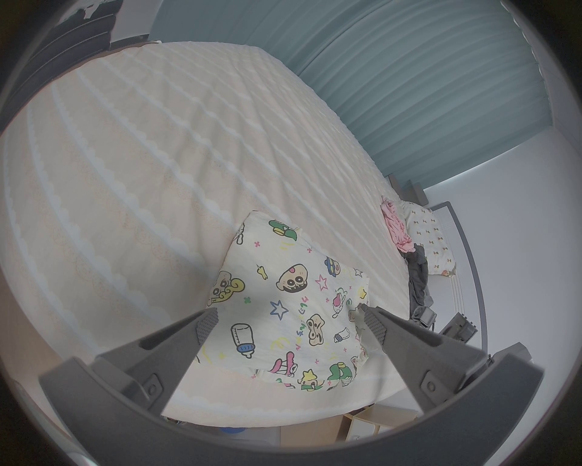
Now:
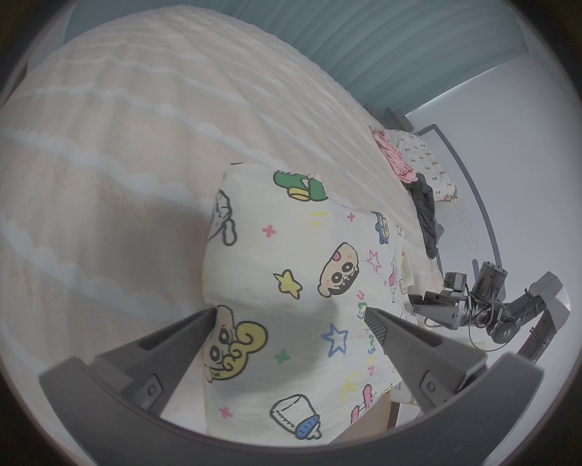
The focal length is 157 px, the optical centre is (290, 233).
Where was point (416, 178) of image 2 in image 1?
[413, 249]
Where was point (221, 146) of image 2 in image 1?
[255, 199]
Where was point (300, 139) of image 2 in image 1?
[305, 203]
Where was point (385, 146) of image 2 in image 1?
[389, 216]
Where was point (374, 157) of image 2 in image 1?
[373, 224]
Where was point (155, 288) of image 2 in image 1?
[203, 254]
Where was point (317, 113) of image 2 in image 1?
[328, 184]
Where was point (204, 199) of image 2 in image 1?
[237, 224]
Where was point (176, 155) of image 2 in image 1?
[231, 197]
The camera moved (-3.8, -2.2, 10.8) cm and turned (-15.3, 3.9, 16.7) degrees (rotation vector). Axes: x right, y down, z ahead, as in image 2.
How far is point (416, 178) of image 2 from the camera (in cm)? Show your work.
Same point in image 1: (413, 249)
Lens distortion: too large to triangulate
Depth ≈ 64.1 cm
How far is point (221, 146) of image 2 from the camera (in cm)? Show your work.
Same point in image 1: (255, 199)
Lens distortion: too large to triangulate
Depth ≈ 13.0 cm
